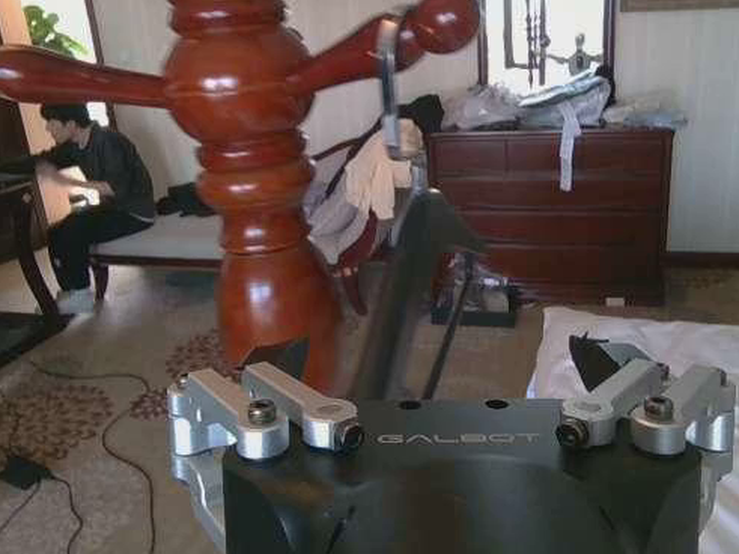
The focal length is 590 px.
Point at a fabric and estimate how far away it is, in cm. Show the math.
Location: (91, 226)
Edge pixels: (54, 272), (118, 209)
Apparent size = √((118 − 54)² + (272 − 209)²) = 90 px
Real size ≈ 45.6 cm
Depth = focal length × real size / apparent size = 590 × 45.6 / 90 = 298.9 cm
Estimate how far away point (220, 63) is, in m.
0.322
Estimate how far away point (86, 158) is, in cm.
314.1
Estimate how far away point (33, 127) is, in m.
4.213
